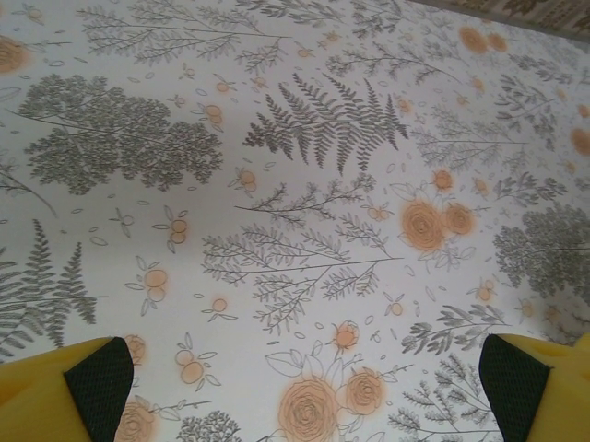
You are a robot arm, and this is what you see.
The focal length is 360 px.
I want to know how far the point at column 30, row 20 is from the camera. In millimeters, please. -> 252mm
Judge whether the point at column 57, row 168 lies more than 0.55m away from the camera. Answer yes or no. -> No
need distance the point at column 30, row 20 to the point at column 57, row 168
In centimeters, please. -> 11.7cm
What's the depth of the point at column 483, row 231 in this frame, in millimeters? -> 327mm
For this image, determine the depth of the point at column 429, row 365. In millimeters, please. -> 265mm
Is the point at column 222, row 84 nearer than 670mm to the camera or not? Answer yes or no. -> Yes
